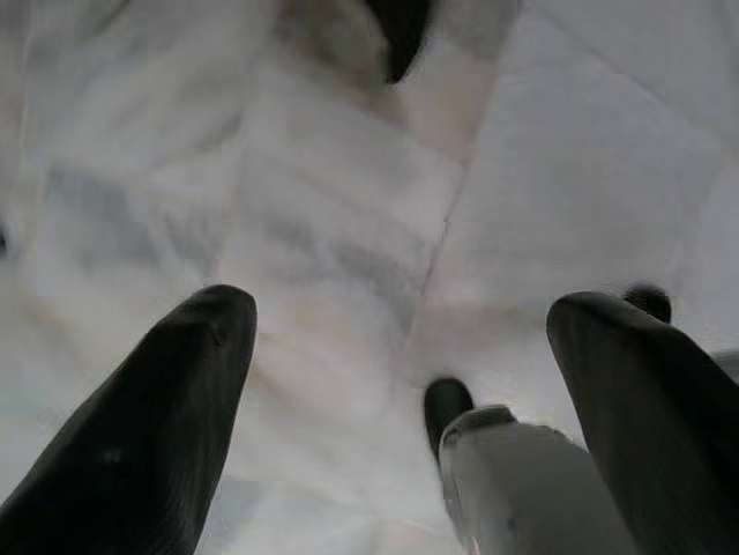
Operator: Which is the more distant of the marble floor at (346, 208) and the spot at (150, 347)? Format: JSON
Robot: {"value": "marble floor at (346, 208)"}
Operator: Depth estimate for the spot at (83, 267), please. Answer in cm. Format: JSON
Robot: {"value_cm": 64.5}
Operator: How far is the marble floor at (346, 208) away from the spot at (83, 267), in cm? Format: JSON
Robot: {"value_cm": 37.6}
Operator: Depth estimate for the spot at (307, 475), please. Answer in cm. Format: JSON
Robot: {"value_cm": 63.7}
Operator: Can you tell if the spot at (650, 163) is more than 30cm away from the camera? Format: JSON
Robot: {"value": true}
